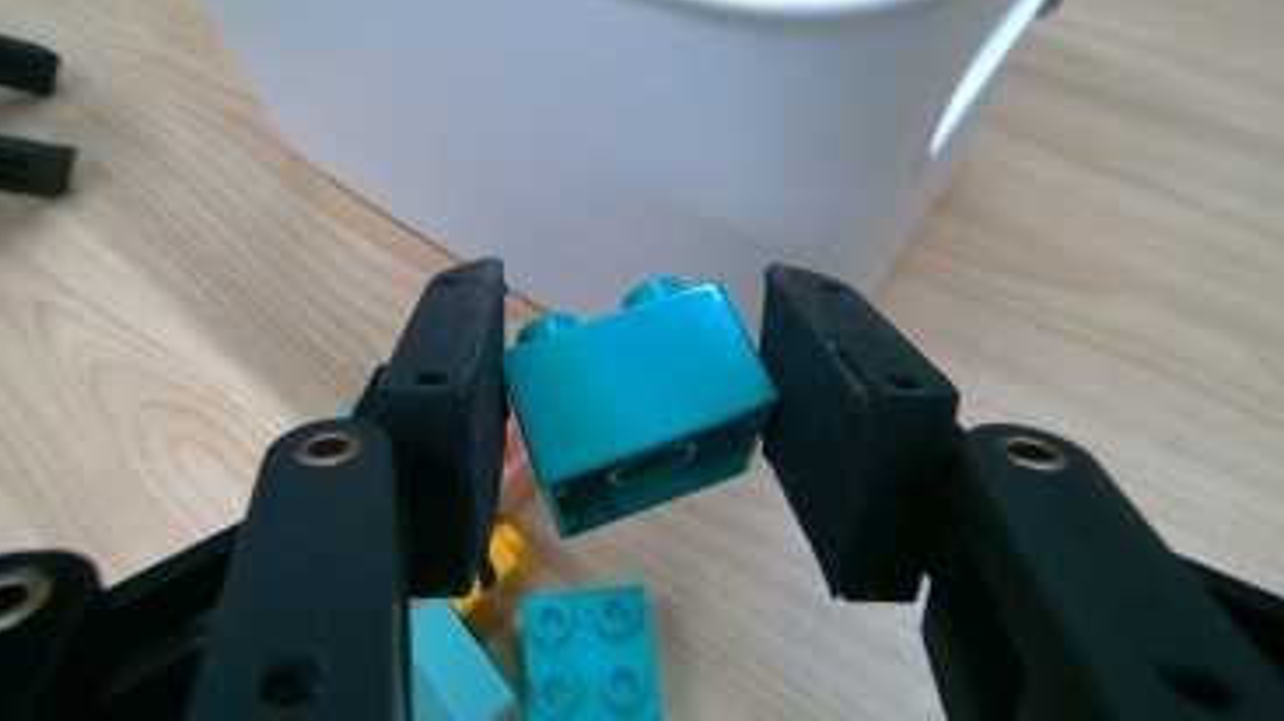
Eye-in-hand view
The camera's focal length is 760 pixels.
pixel of the white plastic bin ... x=621, y=92
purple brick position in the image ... not visible
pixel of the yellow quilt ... not in view
teal plastic brick in frame ... yep
